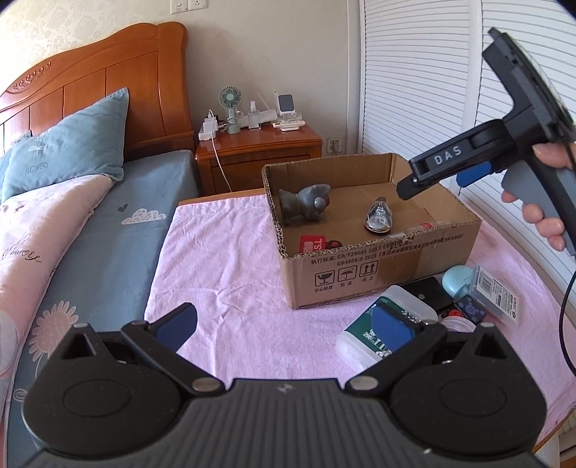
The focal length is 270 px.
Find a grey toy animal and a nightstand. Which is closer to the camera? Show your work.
Grey toy animal: pixel (305, 203), depth ≈ 36.9 cm
Nightstand: pixel (259, 151), depth ≈ 93.2 cm
Comparison: 36.9 < 93.2
Answer: grey toy animal
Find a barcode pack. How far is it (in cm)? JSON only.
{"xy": [482, 286], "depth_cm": 24.9}
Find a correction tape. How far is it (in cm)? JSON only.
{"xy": [379, 217], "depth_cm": 36.3}
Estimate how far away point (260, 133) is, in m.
1.022
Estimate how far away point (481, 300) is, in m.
0.243
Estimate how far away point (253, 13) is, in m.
0.888
